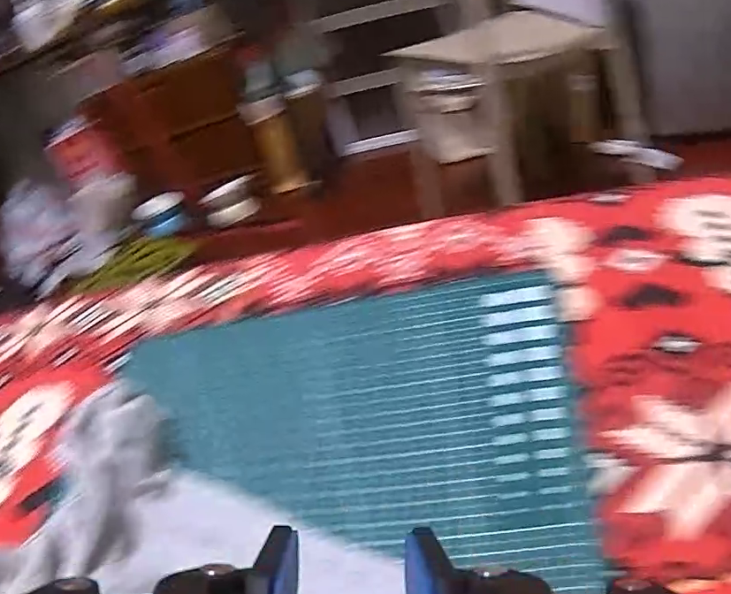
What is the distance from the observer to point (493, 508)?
0.276 meters

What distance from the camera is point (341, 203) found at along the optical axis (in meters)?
1.788

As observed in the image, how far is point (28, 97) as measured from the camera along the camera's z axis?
2263 mm

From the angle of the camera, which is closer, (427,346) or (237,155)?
(427,346)

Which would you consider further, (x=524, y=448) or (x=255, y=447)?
(x=255, y=447)

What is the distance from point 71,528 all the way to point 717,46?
1.724m

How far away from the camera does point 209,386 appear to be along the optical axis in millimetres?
413

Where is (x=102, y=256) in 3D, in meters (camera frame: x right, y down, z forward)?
(-0.844, -0.146, 2.010)

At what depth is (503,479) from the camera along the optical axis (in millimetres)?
289

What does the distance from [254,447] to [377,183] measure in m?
1.538

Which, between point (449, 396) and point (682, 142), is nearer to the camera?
point (449, 396)

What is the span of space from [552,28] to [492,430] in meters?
1.135

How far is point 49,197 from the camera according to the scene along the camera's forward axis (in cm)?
216.5

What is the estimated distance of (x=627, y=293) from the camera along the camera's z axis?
377 mm

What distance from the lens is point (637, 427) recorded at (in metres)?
0.291

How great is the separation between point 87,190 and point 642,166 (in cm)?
163.9

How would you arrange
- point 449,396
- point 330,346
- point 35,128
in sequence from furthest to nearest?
point 35,128 → point 330,346 → point 449,396

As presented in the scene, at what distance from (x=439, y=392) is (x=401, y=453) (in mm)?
46

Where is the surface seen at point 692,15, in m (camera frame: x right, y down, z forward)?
(0.810, -0.728, 1.394)

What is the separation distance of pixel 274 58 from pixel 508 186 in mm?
812

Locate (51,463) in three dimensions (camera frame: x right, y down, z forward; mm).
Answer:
(-209, 106, 391)

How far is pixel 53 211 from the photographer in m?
2.132

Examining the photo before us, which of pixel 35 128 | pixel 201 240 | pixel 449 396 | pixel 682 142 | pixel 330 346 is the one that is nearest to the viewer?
pixel 449 396
